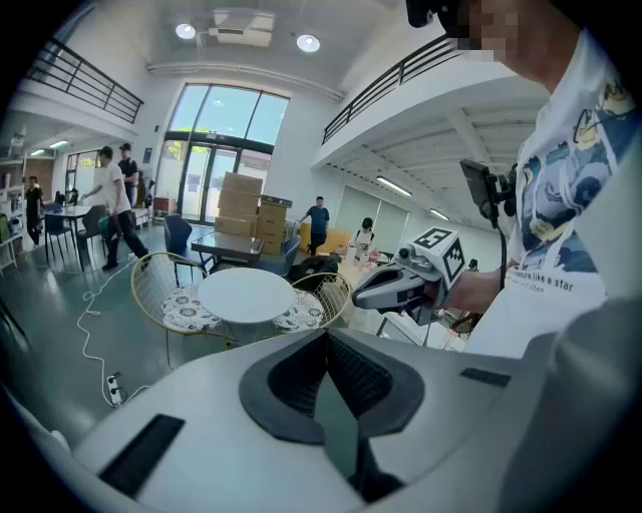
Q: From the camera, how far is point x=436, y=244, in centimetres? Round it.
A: ~21 centimetres
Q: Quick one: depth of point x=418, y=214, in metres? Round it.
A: ~5.69 metres
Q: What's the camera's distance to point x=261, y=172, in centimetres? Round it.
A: ~393 centimetres
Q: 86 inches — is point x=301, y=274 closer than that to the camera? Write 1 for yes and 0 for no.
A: 1
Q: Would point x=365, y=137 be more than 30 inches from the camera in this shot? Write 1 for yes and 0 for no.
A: 1
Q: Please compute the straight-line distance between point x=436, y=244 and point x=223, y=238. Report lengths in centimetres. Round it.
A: ~173 centimetres
